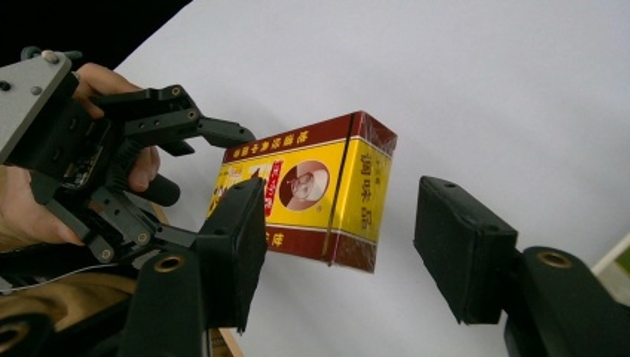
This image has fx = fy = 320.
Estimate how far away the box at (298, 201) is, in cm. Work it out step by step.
Physical size ≈ 5.9 cm
Edge pixels: (288, 252), (314, 124)
Size in the image = √((314 - 288)² + (252 - 124)²) = 131 px
Distance = focal length × physical size / size in the image = 320 × 5.9 / 131 = 14.4 cm
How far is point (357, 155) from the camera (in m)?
0.13
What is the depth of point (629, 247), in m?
0.17
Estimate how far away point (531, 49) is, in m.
0.28
